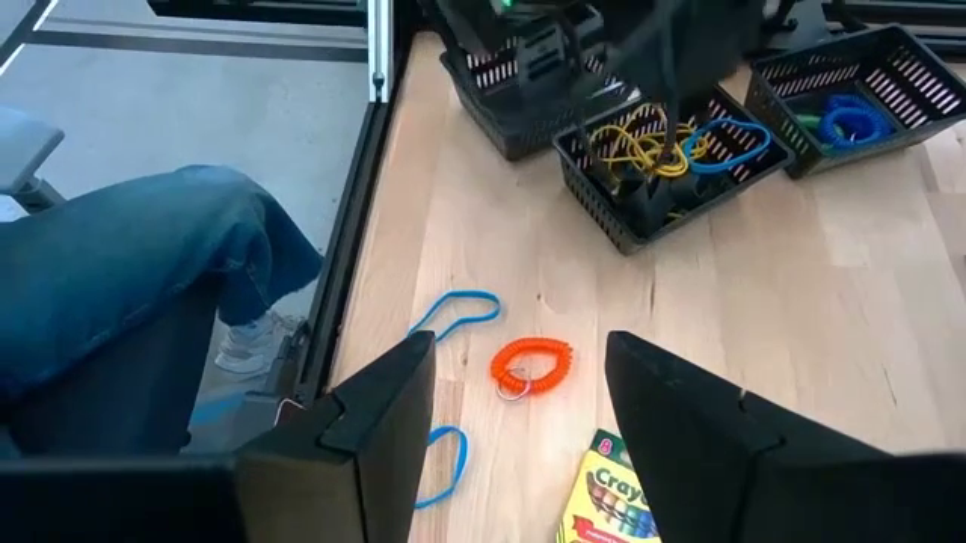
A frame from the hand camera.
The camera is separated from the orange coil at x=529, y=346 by 36 cm.
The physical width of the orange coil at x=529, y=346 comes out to 4 cm.
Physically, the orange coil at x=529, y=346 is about 6 cm in length.
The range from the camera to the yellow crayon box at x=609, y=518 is 30 cm.
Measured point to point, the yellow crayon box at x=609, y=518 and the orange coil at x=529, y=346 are 12 cm apart.
